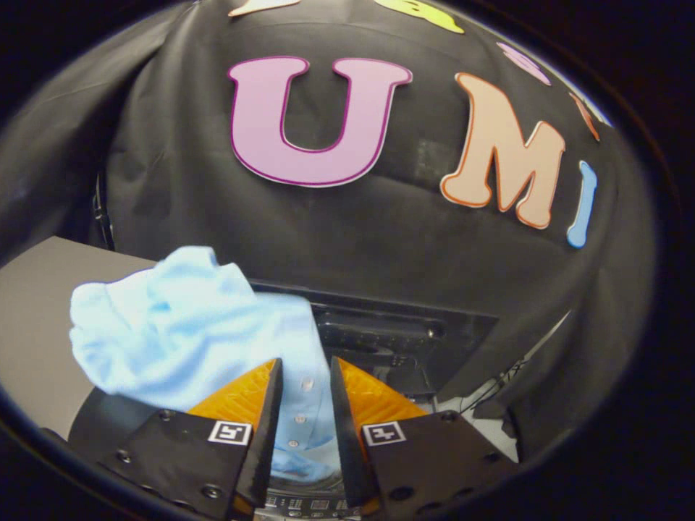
From where the picture was taken, point (420, 246) is about three hundred ninety-eight millimetres away.
Between point (293, 142) and point (295, 226), the one that lies farther from the camera is point (295, 226).
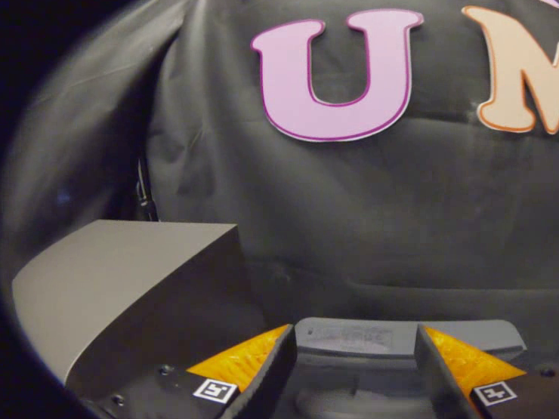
From where the picture was taken, point (378, 96) is about three hundred eleven millimetres away.
Between point (427, 285) and point (201, 130), the one that lies farther from the camera is point (201, 130).
